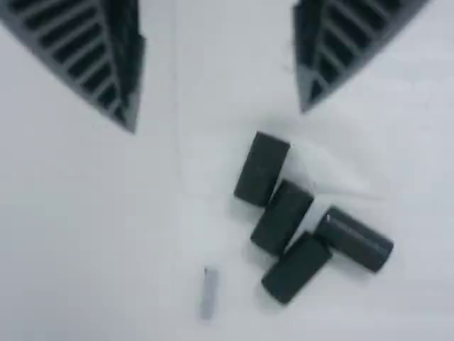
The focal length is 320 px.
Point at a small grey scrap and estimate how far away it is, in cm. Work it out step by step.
Location: (210, 291)
Edge pixels: (206, 320), (212, 268)
Size in the image = √((212 − 206)² + (320 − 268)²) = 52 px
True size ≈ 4.8 cm
Depth = focal length × true size / size in the image = 320 × 4.8 / 52 = 29.5 cm
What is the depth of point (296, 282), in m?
0.277
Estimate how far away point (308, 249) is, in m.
0.277
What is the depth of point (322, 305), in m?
0.300
